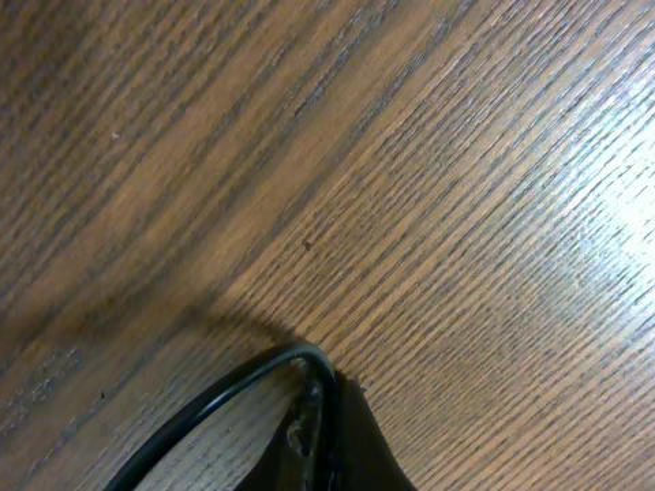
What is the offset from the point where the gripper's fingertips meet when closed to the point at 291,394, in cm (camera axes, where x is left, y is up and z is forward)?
(1.0, 0.1, 0.4)

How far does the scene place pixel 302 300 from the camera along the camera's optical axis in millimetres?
94

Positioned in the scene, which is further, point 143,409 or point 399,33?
point 143,409

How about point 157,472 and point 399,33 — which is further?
point 157,472

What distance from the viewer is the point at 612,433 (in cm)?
10.1

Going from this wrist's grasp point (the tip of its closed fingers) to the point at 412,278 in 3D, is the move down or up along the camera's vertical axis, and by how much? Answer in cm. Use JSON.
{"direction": "up", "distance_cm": 2.7}

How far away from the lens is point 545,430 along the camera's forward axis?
0.10 meters

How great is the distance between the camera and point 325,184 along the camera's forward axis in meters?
0.09

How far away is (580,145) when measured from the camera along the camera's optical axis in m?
0.08

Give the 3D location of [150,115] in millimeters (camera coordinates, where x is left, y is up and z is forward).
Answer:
(33, 25, 85)

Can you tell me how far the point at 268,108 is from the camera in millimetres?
84

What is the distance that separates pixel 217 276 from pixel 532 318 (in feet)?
0.22

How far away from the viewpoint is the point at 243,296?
0.09 m

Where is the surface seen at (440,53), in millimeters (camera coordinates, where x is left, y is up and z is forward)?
(-21, 35, 81)

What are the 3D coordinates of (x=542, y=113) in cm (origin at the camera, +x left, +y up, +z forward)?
(-4.1, 2.5, 8.3)

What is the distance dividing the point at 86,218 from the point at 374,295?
61 millimetres

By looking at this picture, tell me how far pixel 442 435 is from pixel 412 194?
0.06 m

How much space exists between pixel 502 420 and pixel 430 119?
7.0cm

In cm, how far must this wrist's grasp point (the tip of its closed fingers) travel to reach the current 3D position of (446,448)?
3.1

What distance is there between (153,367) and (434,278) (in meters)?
0.06

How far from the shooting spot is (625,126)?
83 mm

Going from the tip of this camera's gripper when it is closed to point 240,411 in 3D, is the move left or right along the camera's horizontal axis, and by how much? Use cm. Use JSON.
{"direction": "left", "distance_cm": 2.1}

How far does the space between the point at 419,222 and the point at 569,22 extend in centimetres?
4.5

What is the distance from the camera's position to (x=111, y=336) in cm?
9.7
